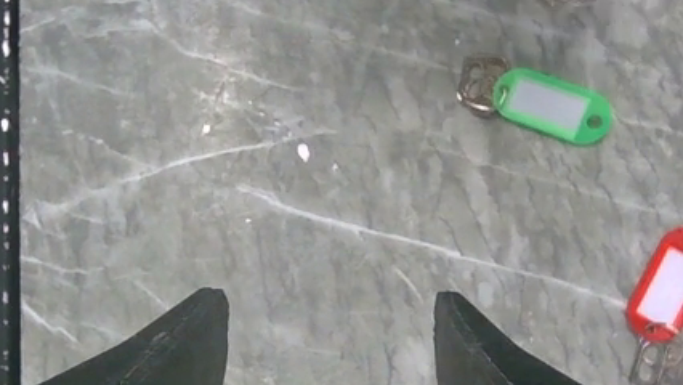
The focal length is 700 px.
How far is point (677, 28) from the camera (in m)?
0.29
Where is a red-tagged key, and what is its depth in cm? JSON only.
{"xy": [662, 300], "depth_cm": 27.4}
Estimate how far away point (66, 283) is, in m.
0.31
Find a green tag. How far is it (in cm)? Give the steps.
Location: (545, 103)
Edges: (494, 85), (609, 127)
Size in pixels = sqrt((609 - 494)**2 + (127 - 85)**2) = 122 px
Real size ~ 5.0 cm
Depth = focal length * real size / size in pixels = 700 * 5.0 / 122 = 28.7 cm
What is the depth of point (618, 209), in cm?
28.5
